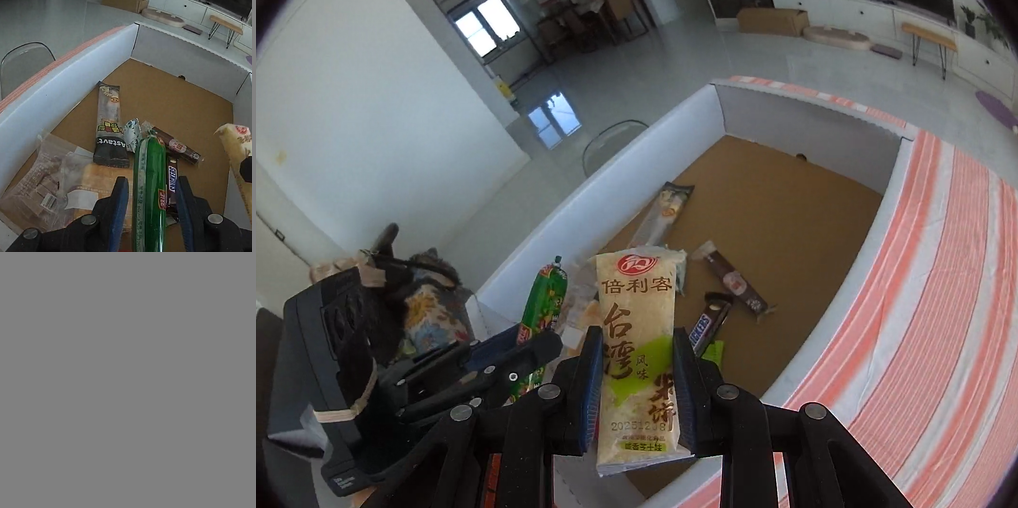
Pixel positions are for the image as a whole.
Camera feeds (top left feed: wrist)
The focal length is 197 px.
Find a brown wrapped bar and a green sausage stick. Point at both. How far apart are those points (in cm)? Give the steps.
Brown wrapped bar: at (176, 145), depth ~ 31.4 cm
Green sausage stick: at (149, 200), depth ~ 9.9 cm
Gap across the image ~ 4.4 cm
Depth gap = 31.4 - 9.9 = 21.5 cm
Straight-line distance = sqrt(gap across the image**2 + depth gap**2) = sqrt(4.4**2 + 21.5**2) = 21.9 cm
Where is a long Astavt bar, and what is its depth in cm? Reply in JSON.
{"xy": [110, 126], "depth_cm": 26.2}
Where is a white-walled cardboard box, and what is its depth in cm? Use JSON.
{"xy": [20, 117], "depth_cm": 18.9}
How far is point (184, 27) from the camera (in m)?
2.360
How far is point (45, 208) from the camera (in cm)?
18.9
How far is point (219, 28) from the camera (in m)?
2.342
